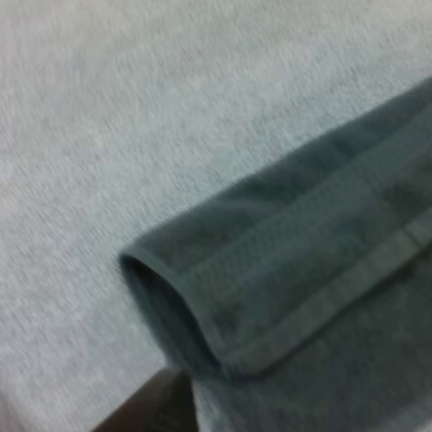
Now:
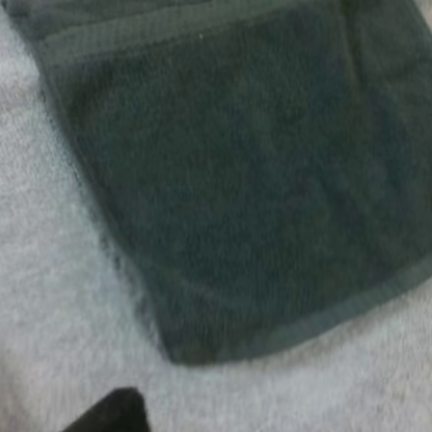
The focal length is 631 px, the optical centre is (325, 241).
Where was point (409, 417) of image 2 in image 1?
out of view
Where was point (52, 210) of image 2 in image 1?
[115, 338]
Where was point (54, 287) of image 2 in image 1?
hidden
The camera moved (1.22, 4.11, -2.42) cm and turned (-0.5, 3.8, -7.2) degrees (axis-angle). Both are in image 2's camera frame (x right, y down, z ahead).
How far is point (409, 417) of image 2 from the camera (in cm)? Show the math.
Match in image 1: out of view, so can't triangulate
Depth ~ 31.5 cm
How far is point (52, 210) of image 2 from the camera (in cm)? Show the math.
Match in image 1: (115, 338)
Lens distortion: small
With the camera's turn undone = (115, 338) rotated by (0.5, -3.8, 7.2) degrees = (57, 304)
Parallax in y = 304 - 210 = 94 px
Pixels from centre = 304 - 241 = 63 px
Depth = (focal length * move down - pixels from centre * move ahead) / parallax = (631 * 4.11 - 63 * (-2.42)) / 94 = (2593.41 - (-152.46)) / 94 = 2745.87 / 94 = 29.2 cm
